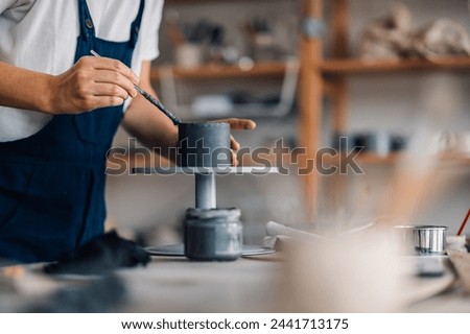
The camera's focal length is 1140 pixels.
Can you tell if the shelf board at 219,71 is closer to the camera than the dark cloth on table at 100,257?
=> no
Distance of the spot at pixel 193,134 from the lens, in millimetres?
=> 1597 mm
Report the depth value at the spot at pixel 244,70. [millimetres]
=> 3129 mm
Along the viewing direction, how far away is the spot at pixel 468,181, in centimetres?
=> 311.9 cm
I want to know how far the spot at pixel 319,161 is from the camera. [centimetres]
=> 313.4 cm
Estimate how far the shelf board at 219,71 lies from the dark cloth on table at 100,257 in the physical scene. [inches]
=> 66.1 in
